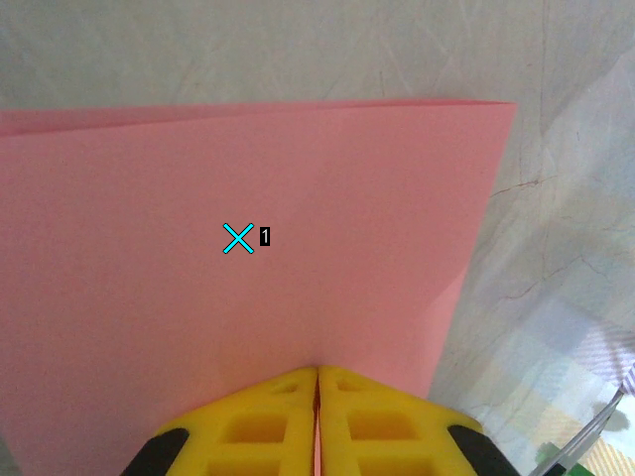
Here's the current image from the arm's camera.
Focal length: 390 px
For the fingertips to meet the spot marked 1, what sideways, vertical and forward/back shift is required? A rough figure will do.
Estimate: 13 mm to the left, 45 mm up and 11 mm back.
